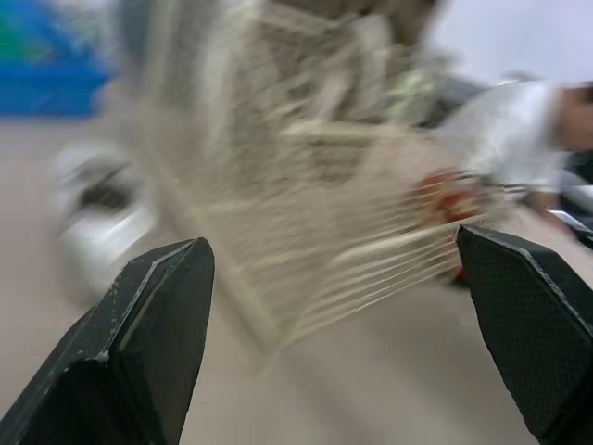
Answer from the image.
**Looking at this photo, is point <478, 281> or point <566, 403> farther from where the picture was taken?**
point <478, 281>

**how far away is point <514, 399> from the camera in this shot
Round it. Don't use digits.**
eight centimetres

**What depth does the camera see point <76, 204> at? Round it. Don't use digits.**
twenty-two centimetres

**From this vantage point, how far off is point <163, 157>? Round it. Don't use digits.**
thirty-five centimetres

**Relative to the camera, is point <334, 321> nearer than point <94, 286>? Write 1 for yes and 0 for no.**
0

